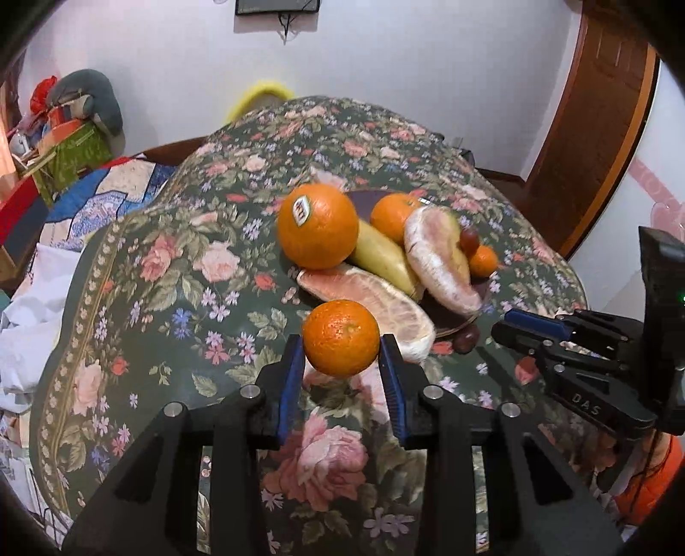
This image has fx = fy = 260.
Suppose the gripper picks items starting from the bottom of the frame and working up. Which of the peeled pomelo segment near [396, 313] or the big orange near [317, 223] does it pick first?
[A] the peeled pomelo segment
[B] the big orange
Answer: A
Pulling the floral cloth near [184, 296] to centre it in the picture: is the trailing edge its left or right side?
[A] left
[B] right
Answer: A
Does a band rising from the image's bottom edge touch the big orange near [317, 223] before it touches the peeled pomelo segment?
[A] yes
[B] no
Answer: B
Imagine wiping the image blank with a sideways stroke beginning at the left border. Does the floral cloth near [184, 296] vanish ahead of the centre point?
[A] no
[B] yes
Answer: B
